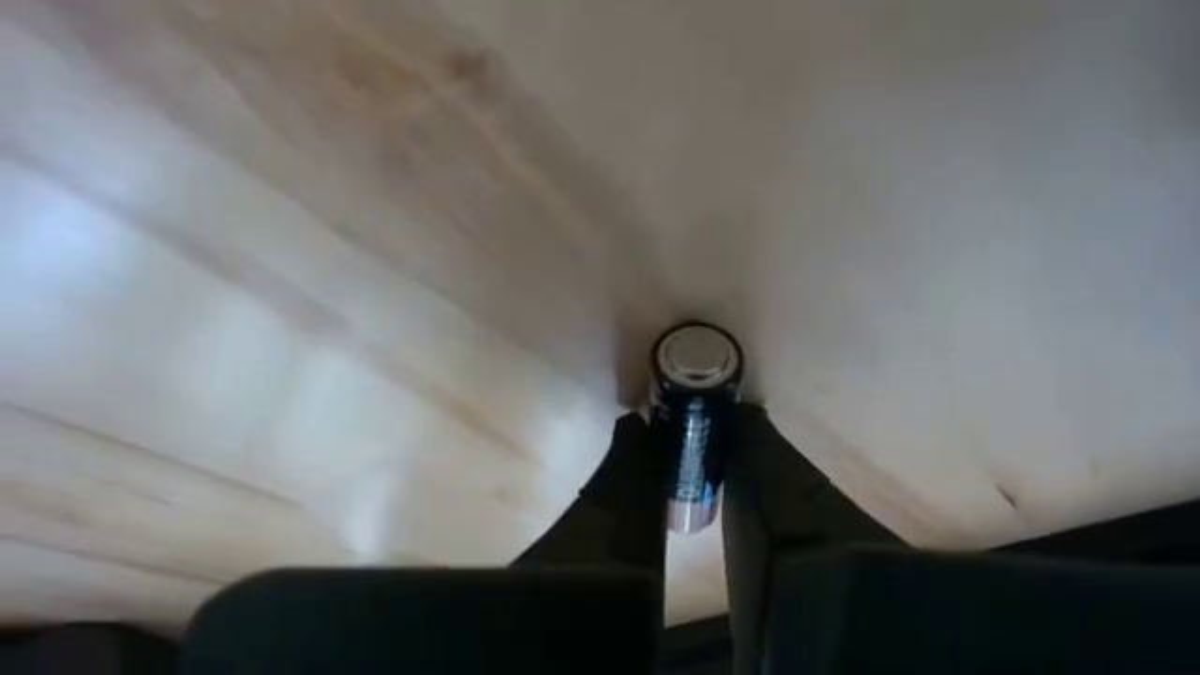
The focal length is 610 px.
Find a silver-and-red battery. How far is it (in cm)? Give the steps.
Pixel: (698, 364)
Endpoints: (697, 323), (697, 529)
Size in pixels = 529 - 323 = 206 px
Actual size ≈ 2.8 cm
Distance from the camera = focal length · actual size / size in pixels = 610 · 2.8 / 206 = 8.3 cm
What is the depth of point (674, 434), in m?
0.092
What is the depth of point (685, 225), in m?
0.072
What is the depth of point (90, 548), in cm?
14.4
